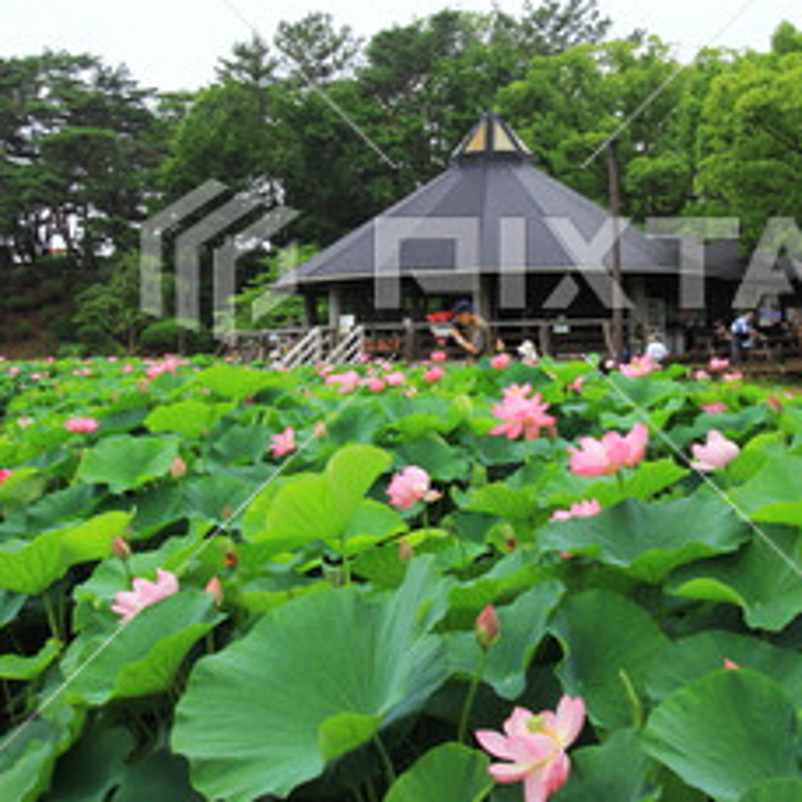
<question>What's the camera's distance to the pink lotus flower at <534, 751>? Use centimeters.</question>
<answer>207</answer>
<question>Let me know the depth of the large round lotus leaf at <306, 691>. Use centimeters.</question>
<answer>215</answer>
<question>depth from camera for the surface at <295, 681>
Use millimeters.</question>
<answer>2155</answer>
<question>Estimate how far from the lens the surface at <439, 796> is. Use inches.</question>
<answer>82</answer>
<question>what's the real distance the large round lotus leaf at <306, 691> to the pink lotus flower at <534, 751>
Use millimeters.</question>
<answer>397</answer>
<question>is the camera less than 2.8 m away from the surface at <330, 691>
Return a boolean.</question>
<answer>True</answer>
